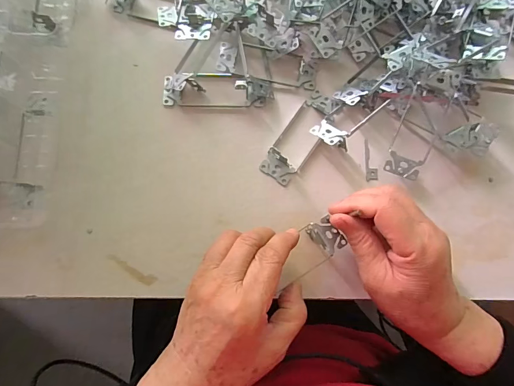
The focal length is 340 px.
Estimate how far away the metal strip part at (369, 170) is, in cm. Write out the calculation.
Edge pixels: (366, 138), (368, 182)
Actual size ≈ 4.5 cm
Apparent size = √((368 - 366)² + (182 - 138)²) = 44 px
Distance = focal length × actual size / apparent size = 340 × 4.5 / 44 = 34.8 cm
